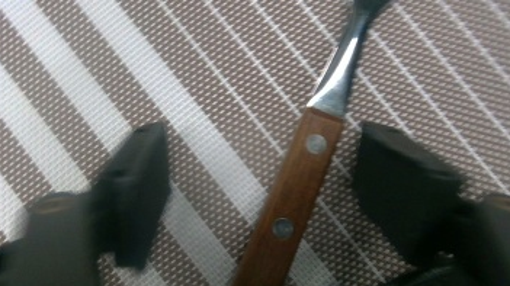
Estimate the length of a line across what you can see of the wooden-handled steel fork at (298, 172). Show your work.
Real span ≈ 1.3 cm
Edges: (283, 167), (322, 182)
Span in the image = √((322 - 283)² + (182 - 167)²) = 42 px
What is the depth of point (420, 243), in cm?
7.4
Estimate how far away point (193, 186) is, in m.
0.106
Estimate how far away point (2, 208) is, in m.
0.106
